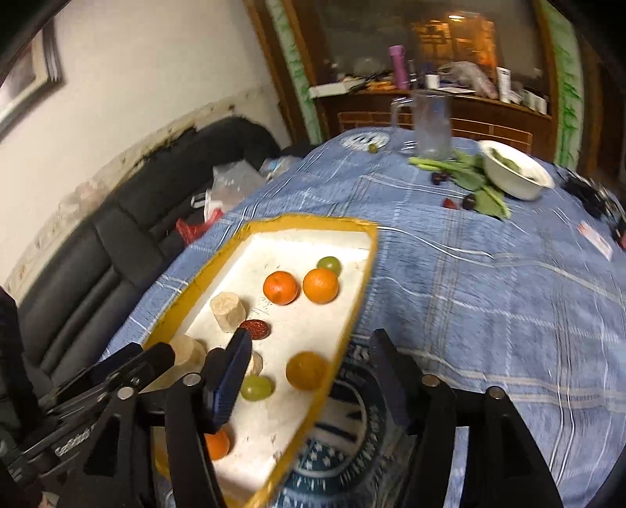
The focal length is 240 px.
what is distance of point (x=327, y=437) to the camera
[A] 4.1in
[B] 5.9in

B

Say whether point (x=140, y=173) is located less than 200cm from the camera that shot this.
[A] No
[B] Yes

B

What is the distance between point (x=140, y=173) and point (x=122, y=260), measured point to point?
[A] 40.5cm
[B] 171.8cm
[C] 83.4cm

A

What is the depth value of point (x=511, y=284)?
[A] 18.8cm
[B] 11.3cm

A

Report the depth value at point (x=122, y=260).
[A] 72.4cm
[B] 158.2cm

A

